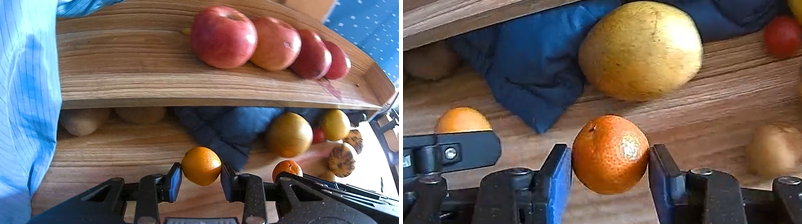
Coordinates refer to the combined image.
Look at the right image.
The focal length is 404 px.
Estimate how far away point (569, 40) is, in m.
0.237
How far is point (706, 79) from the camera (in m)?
0.234
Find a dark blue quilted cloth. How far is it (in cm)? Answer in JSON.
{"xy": [536, 59], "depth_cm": 24.0}
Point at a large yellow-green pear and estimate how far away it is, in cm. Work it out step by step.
Location: (641, 51)
Endpoints: (586, 79), (695, 24)
Apparent span = √((695 - 586)² + (79 - 24)²) = 122 px
Real span ≈ 6.8 cm
Depth = focal length × real span / apparent span = 404 × 6.8 / 122 = 22.5 cm
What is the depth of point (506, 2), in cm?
23.2
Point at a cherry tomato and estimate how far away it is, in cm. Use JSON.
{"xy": [784, 35], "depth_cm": 21.8}
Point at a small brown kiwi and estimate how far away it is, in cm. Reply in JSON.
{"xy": [776, 149], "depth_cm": 16.8}
